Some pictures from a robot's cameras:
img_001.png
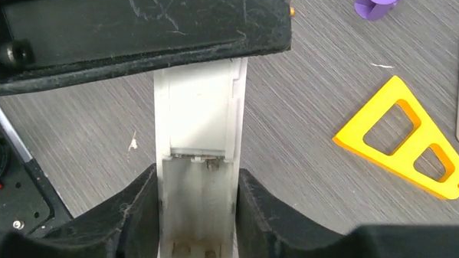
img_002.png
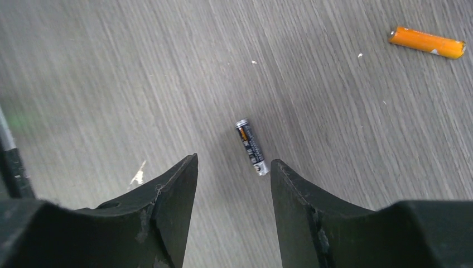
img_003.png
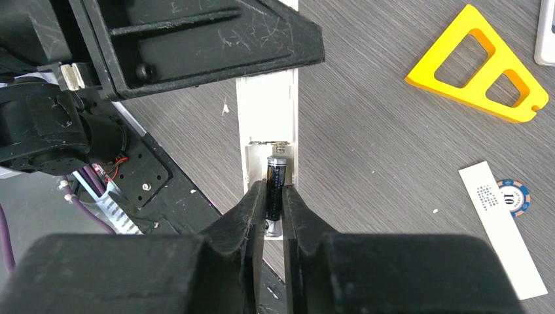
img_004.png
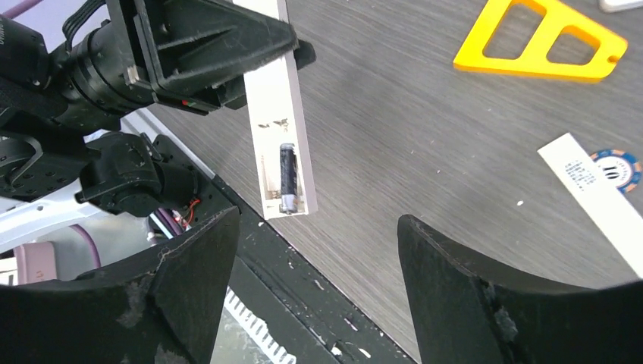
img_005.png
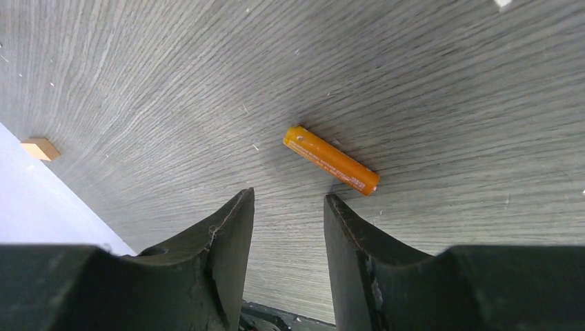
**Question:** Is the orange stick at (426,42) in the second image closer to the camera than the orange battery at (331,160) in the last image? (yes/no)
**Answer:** No.

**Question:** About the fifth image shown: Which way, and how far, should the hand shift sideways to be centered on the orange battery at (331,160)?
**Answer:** 0.019 m right.

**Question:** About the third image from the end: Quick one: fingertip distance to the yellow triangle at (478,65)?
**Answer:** 0.297 m.

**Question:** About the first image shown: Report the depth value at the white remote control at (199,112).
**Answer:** 0.111 m.

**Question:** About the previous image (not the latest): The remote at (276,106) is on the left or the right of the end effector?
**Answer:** Left.

